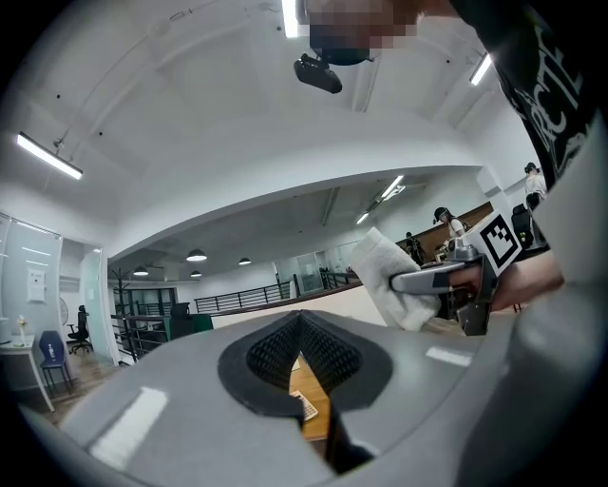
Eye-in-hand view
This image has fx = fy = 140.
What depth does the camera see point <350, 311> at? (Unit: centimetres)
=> 122.2 centimetres
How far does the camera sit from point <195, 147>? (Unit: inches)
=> 69.5 inches
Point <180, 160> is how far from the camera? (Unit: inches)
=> 68.2 inches
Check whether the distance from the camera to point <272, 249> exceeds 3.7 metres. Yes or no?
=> Yes
